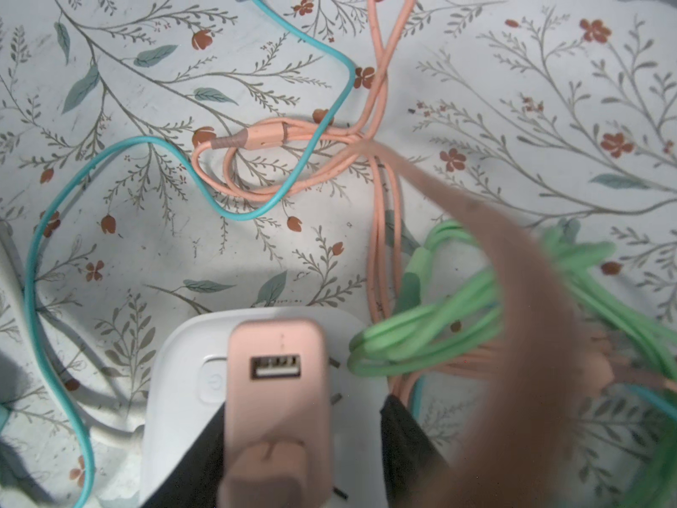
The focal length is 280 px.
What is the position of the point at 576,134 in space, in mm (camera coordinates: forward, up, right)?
(175, 64, 135)

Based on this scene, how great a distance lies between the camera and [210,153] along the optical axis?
0.553ft

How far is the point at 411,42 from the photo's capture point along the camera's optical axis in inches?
7.45

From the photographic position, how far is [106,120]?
173 mm

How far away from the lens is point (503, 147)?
0.173 metres

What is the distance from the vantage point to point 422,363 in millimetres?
119

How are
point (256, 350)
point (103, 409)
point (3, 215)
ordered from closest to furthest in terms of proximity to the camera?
point (256, 350)
point (103, 409)
point (3, 215)

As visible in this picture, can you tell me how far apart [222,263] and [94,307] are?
74 millimetres

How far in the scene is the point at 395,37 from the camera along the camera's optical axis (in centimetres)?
18.2

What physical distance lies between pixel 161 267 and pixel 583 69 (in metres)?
0.274

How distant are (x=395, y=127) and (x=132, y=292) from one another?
0.578ft

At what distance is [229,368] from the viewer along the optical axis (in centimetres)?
7.0

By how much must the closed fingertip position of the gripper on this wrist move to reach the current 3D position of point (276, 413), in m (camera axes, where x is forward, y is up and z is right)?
(-0.028, 0.013, -0.005)

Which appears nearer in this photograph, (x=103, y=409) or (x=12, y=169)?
(x=103, y=409)

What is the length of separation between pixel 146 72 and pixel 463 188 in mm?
218

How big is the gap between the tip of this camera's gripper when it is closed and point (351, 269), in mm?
74

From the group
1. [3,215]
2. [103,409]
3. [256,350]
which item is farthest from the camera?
[3,215]

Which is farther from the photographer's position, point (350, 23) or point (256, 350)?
point (350, 23)

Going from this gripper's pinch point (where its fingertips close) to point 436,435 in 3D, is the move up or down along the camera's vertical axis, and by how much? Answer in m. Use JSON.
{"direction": "down", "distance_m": 0.030}

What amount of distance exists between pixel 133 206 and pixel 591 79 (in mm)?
285

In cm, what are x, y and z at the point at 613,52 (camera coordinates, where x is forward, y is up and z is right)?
(18.9, 11.6, 16.8)

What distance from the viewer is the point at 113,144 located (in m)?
0.163

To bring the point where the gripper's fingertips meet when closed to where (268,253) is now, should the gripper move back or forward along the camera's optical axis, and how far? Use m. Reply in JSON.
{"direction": "forward", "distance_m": 0.060}

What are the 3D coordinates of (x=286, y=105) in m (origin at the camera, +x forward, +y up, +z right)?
(0.177, 0.089, -0.034)

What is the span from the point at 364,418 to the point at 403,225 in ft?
0.301

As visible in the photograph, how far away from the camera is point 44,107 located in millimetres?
174

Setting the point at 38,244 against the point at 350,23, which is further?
the point at 350,23
